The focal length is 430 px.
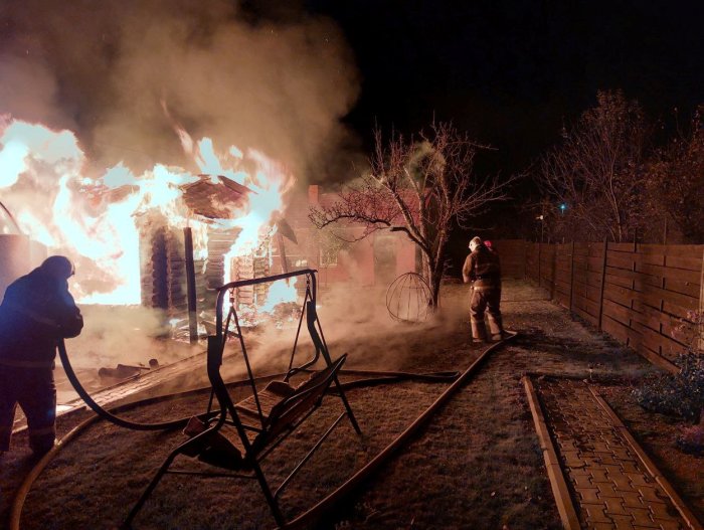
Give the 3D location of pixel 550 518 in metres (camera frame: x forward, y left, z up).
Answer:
(2.97, -1.37, -1.75)

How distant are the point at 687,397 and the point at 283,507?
432cm

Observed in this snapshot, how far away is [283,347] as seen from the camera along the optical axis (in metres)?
9.05

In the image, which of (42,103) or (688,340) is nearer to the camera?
(688,340)

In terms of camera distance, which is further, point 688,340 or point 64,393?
point 64,393

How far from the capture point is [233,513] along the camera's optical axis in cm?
318

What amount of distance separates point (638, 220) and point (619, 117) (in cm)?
343

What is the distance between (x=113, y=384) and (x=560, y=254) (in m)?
12.0

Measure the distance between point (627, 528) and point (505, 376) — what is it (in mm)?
3441

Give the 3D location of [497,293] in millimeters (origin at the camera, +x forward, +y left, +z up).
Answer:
(8289, -2796, -542)

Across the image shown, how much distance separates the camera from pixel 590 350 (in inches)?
299

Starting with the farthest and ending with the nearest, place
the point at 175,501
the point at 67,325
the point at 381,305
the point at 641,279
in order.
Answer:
1. the point at 381,305
2. the point at 641,279
3. the point at 67,325
4. the point at 175,501

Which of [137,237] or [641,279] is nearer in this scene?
[641,279]

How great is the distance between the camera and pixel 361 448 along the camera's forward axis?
4.16 metres

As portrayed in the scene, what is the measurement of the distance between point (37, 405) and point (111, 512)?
1599 millimetres

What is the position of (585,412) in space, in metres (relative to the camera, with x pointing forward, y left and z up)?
(4.88, -2.65, -1.67)

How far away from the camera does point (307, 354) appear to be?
8469mm

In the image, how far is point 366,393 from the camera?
227 inches

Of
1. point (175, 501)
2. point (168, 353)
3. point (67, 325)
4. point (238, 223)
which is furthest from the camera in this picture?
point (238, 223)

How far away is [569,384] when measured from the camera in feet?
19.2

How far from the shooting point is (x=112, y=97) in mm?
14039

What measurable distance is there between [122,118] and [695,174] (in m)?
17.2

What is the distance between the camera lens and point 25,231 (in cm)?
1066
